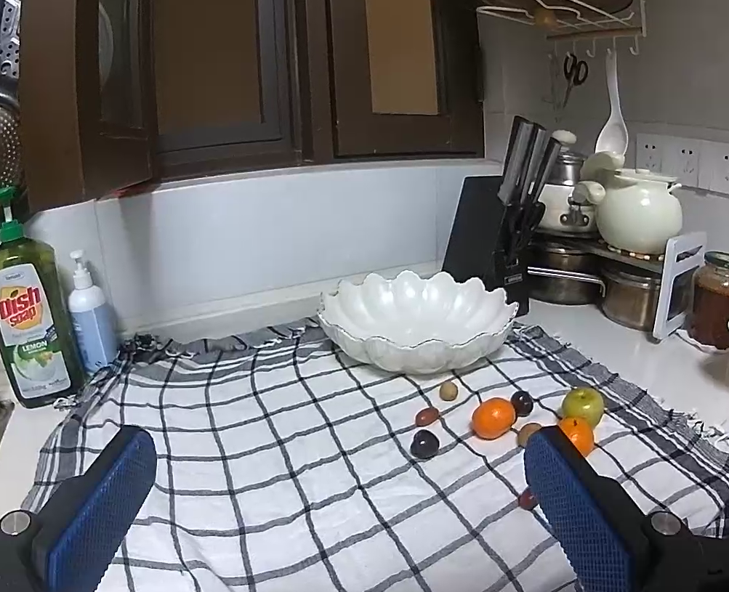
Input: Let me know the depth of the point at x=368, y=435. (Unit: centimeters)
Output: Approximately 45 cm.
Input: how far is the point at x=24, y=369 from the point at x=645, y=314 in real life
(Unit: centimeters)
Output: Approximately 95 cm.
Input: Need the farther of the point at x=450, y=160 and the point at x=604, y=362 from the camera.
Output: The point at x=450, y=160.
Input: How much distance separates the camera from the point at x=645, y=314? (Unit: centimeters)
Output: Approximately 65 cm.
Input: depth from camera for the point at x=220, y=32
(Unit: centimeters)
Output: Approximately 69 cm.
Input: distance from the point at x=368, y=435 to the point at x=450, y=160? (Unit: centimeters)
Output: Approximately 62 cm.
